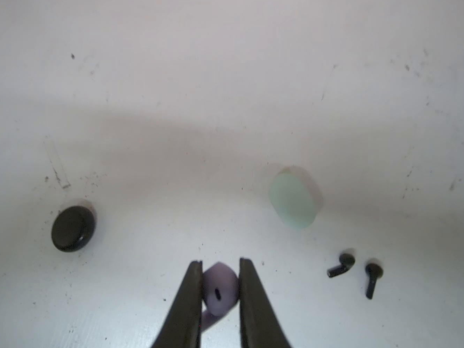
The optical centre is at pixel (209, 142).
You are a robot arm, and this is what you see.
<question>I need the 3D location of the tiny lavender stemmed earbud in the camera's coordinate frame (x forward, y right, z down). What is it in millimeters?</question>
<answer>(76, 0, 46)</answer>
